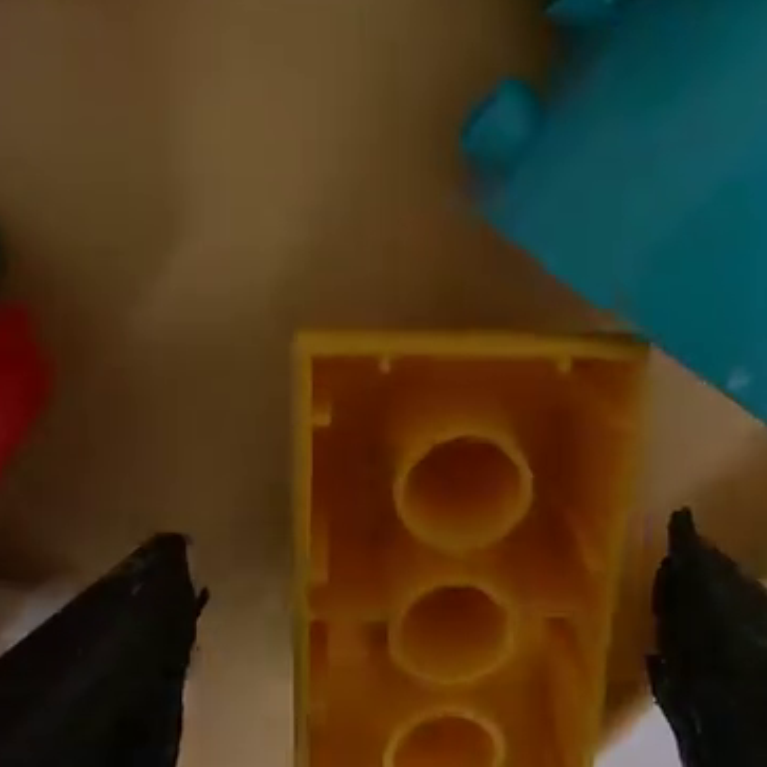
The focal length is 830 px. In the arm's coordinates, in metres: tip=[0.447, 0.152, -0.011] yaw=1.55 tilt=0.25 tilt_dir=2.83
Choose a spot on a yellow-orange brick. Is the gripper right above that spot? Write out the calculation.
Yellow-orange brick: at (451, 571)
Spot straight below the gripper: (421, 582)
Gap right in the image ≈ 0.002 m
Gap up in the image ≈ 0.009 m
Image right, in the arm's axes = (cos(yaw), sin(yaw)) = (cos(1.55), sin(1.55)) = (0.021, 1.000)
Image up, in the arm's axes = (-sin(yaw), cos(yaw)) = (-1.000, 0.021)
Move = gap right × image right + gap up × image up = 0.002 × (0.021, 1.000) + 0.009 × (-1.000, 0.021) = (-0.009, 0.002) m
New position = tip + move = (0.447, 0.152) + (-0.009, 0.002) = (0.438, 0.154) m
Distance to move = √((-0.009)² + 0.002²) = 0.009 m
Lined up (within 0.02 m)? 0.009 < 0.02, so yes
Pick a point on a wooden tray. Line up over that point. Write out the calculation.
Wooden tray: at (210, 41)
Spot straight below the gripper: (421, 582)
Gap right in the image ≈ -0.021 m
Gap up in the image ≈ 0.061 m
Image right, in the arm's axes = (cos(yaw), sin(yaw)) = (cos(1.55), sin(1.55)) = (0.021, 1.000)
Image up, in the arm's axes = (-sin(yaw), cos(yaw)) = (-1.000, 0.021)
Move = gap right × image right + gap up × image up = -0.021 × (0.021, 1.000) + 0.061 × (-1.000, 0.021) = (-0.061, -0.020) m
New position = tip + move = (0.447, 0.152) + (-0.061, -0.020) = (0.386, 0.132) m
Distance to move = √((-0.061)² + (-0.020)²) = 0.064 m
Lined up to begin with (within 0.02 m)? 0.064 ≥ 0.02, so no
